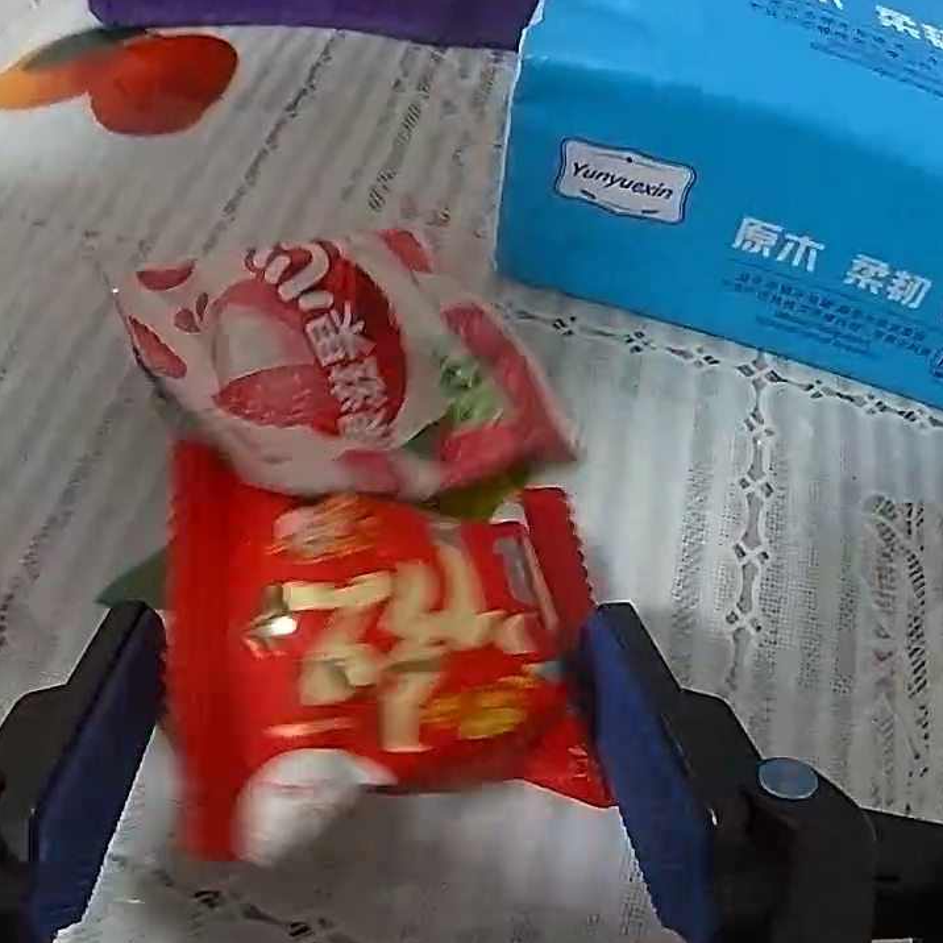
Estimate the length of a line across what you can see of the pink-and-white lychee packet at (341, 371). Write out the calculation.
Physical size ~ 6.3 cm
Opposite edges: (156, 391), (528, 352)
Apparent size = sqrt((528 - 156)**2 + (391 - 352)**2) = 374 px
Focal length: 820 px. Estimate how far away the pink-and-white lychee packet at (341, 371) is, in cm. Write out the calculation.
Depth = focal length * physical size / apparent size = 820 * 6.3 / 374 = 13.8 cm
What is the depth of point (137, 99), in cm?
21.2
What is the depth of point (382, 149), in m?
0.194
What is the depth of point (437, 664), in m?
0.101
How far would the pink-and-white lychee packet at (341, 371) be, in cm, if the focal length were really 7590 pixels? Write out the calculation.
Depth = focal length * physical size / apparent size = 7590 * 6.3 / 374 = 127.9 cm
